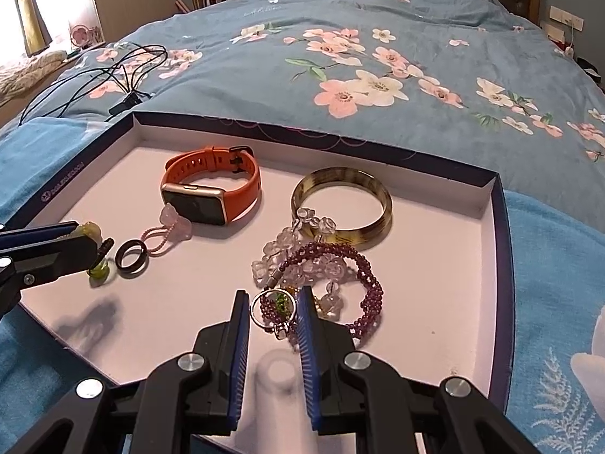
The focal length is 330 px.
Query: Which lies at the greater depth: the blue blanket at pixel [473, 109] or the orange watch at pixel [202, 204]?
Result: I think the blue blanket.
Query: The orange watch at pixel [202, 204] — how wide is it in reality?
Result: roughly 0.062 m
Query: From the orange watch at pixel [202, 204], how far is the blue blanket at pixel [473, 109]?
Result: About 0.489 m, straight-line.
